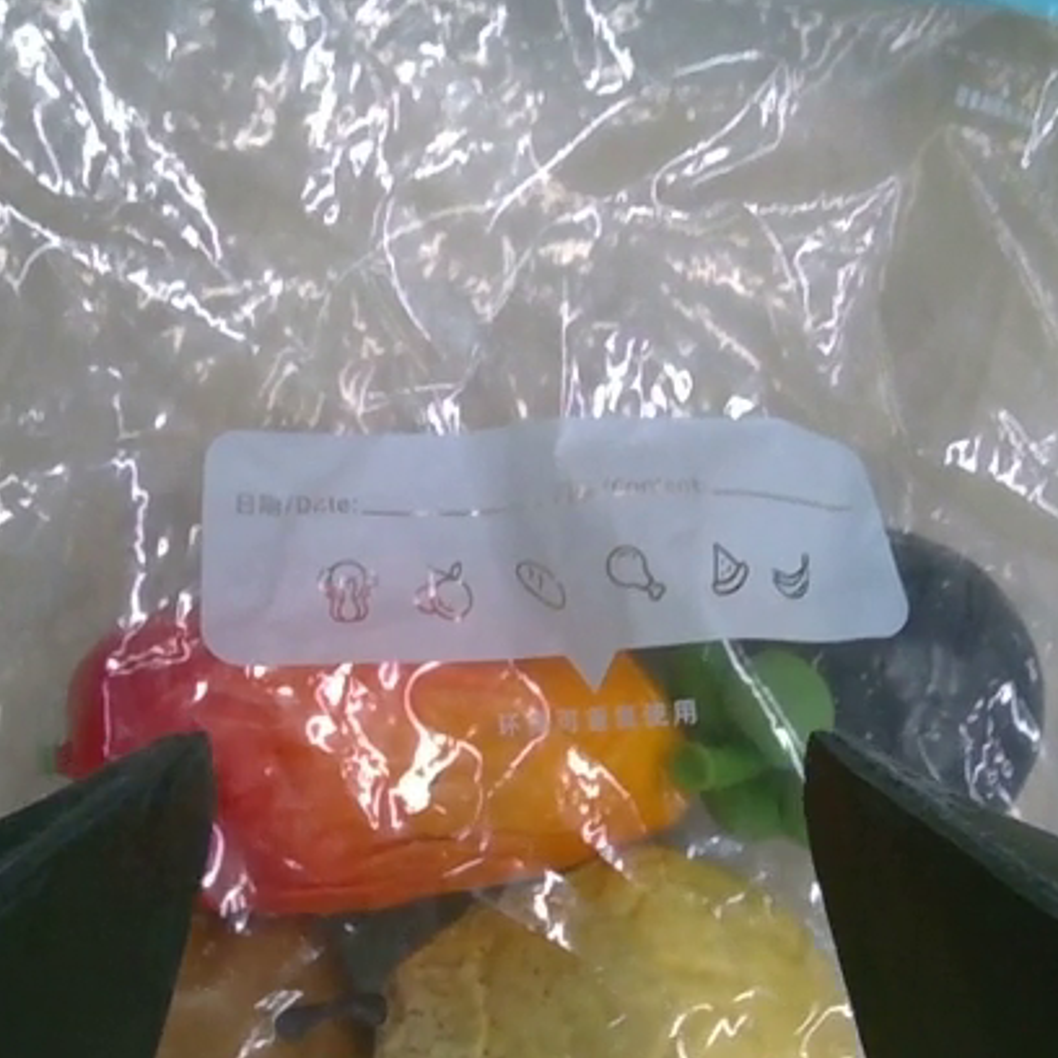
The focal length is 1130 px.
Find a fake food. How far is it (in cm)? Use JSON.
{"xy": [403, 781], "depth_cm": 17.7}
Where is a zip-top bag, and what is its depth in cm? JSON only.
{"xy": [439, 245], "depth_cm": 23.0}
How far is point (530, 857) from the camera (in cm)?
18.8
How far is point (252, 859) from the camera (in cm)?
17.1
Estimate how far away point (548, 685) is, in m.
0.183
